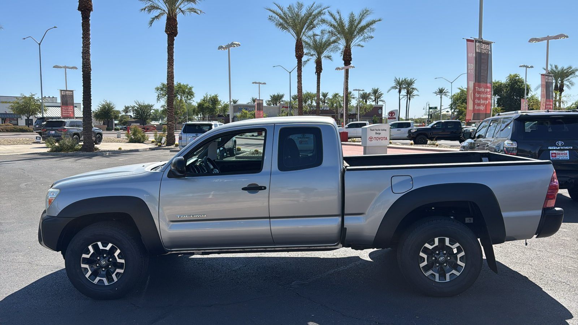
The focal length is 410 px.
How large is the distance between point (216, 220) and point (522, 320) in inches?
118

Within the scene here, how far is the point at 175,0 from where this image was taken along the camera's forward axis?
26469 millimetres

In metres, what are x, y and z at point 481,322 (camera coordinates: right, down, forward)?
(1.71, 1.42, 3.62)

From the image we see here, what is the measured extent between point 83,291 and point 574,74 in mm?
67823

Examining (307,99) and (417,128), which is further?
(307,99)

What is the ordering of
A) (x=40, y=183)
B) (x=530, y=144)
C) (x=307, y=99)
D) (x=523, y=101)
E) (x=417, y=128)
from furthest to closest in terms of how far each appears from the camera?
(x=307, y=99) > (x=523, y=101) > (x=417, y=128) > (x=40, y=183) > (x=530, y=144)

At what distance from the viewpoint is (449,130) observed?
2961 centimetres

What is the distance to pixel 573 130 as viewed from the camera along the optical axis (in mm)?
7906

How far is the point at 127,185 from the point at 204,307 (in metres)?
1.46

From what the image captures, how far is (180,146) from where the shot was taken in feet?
80.8

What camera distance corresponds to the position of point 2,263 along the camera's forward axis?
211 inches

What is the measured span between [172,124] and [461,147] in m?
22.2

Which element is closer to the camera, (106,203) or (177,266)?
(106,203)

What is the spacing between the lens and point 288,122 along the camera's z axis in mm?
4332

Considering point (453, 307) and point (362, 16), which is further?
point (362, 16)

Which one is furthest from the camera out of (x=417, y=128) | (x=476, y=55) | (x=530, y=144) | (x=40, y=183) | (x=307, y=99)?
(x=307, y=99)

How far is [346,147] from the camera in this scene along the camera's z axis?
1024 inches

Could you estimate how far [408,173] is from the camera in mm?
4082

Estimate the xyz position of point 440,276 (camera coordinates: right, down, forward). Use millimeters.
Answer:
(1551, 1167, 4148)

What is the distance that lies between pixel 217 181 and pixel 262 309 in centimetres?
134

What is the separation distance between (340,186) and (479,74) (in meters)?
16.4

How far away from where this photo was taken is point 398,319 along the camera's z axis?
370 cm

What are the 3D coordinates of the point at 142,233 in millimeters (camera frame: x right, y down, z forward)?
(-1508, 735, 4184)
